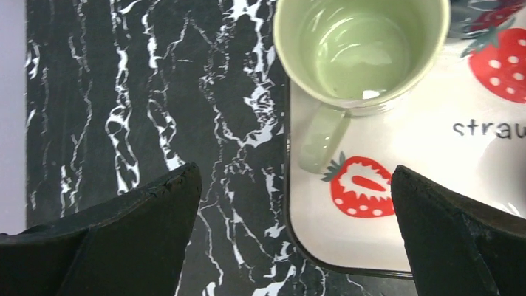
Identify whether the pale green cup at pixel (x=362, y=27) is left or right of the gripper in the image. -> right
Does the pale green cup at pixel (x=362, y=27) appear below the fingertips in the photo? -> no
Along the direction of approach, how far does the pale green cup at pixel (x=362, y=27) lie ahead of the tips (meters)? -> 0.130
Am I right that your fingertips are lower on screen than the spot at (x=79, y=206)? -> no
